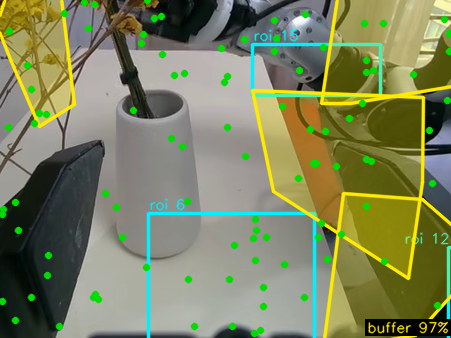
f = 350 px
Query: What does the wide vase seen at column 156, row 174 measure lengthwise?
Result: roughly 15.2 centimetres
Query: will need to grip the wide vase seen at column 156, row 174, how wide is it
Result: roughly 6.9 centimetres
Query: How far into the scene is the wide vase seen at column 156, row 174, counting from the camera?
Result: roughly 28.5 centimetres
